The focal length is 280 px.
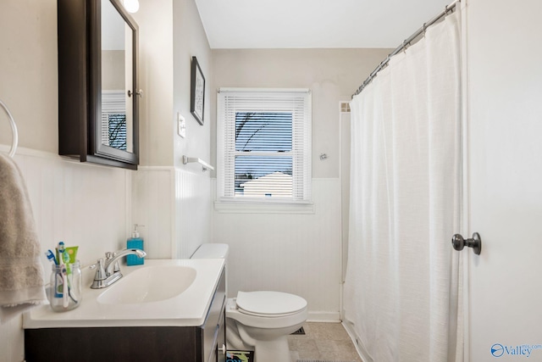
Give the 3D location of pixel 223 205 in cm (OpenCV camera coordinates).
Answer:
(-42, 22, 247)

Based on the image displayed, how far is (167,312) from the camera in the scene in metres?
0.78

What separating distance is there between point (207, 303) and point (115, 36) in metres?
1.09

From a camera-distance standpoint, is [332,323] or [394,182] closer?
[394,182]

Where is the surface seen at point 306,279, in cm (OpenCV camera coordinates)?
(32, 87, 246)

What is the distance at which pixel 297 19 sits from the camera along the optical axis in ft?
6.77

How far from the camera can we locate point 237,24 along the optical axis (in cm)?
212

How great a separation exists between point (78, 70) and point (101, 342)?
818mm

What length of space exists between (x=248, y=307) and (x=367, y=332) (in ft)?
2.71

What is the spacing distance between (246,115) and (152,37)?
121 centimetres

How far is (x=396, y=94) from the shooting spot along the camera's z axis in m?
1.49

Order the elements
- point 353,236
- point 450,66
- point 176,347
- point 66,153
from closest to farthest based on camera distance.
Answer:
point 176,347
point 66,153
point 450,66
point 353,236

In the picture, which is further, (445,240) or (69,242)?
(445,240)

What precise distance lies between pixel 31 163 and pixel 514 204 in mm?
1400

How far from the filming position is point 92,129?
3.03ft

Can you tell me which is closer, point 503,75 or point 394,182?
point 503,75

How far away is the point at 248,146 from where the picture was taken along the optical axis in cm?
252

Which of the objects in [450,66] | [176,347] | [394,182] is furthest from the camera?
[394,182]

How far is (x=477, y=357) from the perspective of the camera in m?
0.99

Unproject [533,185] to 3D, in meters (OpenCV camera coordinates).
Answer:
(0.71, 0.01, 0.75)

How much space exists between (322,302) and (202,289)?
179 cm

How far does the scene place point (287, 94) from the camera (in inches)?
98.1

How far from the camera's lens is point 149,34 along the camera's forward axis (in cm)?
137
